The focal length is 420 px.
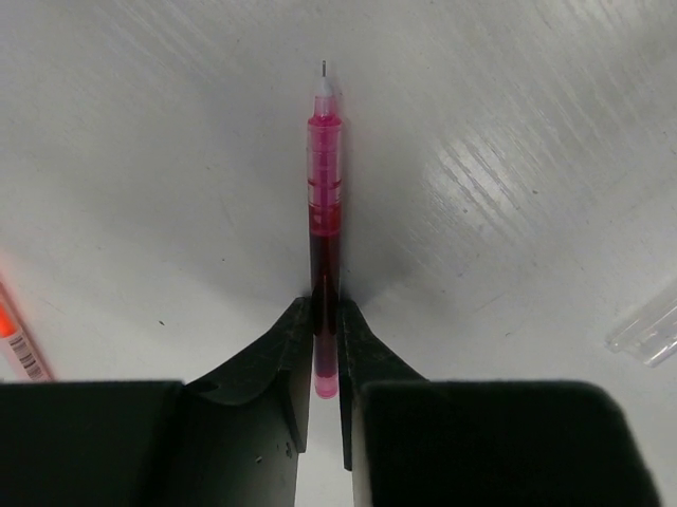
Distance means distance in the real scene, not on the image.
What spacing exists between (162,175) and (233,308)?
54 mm

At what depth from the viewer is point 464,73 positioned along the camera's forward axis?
0.10 m

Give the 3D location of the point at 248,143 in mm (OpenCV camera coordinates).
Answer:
(-27, -33, 118)

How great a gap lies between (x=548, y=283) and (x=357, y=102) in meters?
0.08

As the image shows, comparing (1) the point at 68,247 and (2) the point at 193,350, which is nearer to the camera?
(1) the point at 68,247

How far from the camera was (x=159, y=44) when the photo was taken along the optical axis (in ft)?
0.35

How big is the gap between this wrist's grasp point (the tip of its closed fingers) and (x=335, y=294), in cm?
1.0

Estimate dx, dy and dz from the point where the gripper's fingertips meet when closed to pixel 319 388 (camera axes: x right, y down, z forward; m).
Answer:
(-0.003, 0.035, 0.016)

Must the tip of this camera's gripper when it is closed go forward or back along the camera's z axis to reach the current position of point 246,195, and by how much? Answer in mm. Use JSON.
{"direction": "back", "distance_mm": 22}

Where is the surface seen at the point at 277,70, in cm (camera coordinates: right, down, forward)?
(-1.7, -4.9, 10.6)

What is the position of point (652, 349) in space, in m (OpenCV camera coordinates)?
(0.110, 0.032, 0.145)

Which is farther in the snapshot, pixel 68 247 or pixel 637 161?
pixel 68 247

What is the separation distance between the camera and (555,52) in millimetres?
98

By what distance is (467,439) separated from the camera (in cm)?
3.1

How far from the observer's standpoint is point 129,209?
0.441ft

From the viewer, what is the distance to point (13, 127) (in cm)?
12.2

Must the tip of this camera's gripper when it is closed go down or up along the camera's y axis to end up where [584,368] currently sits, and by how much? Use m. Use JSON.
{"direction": "down", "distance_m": 0.024}

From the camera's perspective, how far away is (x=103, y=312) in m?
0.16

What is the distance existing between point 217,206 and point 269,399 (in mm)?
85

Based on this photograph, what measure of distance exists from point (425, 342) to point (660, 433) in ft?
0.36

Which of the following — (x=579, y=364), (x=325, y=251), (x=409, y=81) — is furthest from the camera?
(x=579, y=364)

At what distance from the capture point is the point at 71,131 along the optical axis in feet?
0.40

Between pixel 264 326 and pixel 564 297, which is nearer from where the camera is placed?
pixel 564 297

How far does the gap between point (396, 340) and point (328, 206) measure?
2.41 inches

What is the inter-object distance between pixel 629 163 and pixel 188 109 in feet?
0.40

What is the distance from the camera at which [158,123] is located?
0.385ft

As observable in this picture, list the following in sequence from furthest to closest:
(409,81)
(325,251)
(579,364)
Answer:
(579,364)
(325,251)
(409,81)
